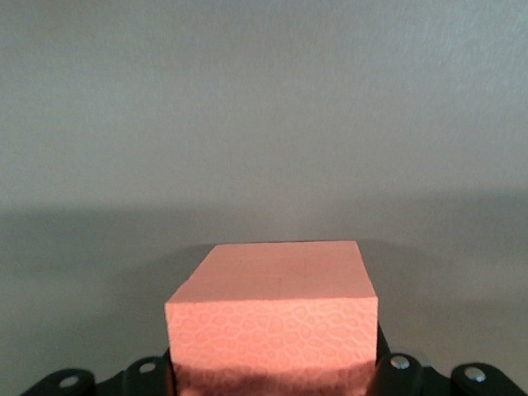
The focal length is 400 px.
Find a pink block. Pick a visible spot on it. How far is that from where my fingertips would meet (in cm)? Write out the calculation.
Where the fingertips would meet: pixel (285, 322), depth ≈ 16.4 cm
Pink block: pixel (273, 322), depth ≈ 11.1 cm
Ahead = object depth - fingertip depth = 11.1 - 16.4 = -5.3 cm
Right of the fingertips ≈ 0.0 cm
Down from the fingertips ≈ -1.9 cm
Straight-line distance = sqrt(ahead^2 + right^2 + down^2) = sqrt((-5.3)^2 + 0.0^2 + (-1.9)^2) = 5.6 cm
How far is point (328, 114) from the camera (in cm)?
18.7
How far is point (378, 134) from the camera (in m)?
0.188
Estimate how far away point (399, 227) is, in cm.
19.2
